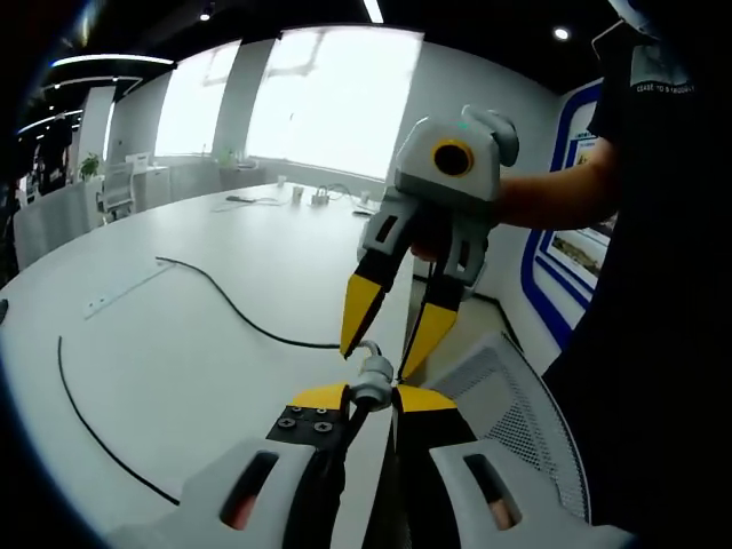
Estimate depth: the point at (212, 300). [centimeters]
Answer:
Close to 41 centimeters.
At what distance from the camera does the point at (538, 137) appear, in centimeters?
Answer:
Somewhere near 170 centimeters.
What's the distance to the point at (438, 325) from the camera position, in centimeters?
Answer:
Its depth is about 14 centimeters.
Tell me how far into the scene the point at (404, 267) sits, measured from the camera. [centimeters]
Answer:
About 79 centimeters.
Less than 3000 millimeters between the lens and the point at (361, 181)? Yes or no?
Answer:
yes
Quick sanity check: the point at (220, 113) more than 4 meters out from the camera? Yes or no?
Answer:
no
